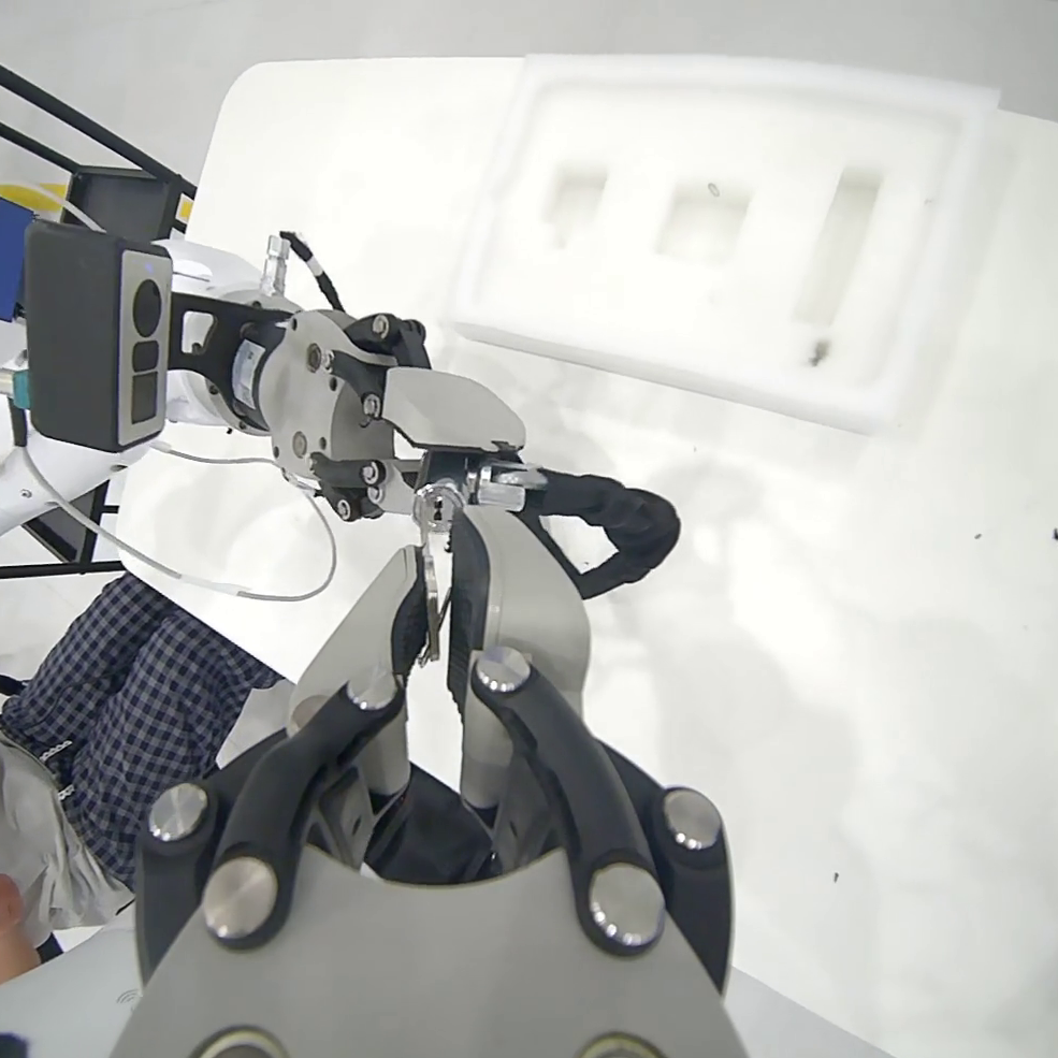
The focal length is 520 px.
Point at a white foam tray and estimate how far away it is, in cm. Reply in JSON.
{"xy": [751, 333], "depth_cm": 31.9}
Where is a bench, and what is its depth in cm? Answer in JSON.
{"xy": [855, 667], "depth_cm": 32.6}
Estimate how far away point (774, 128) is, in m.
0.306
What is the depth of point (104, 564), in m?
1.001
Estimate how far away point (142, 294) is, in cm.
16.0
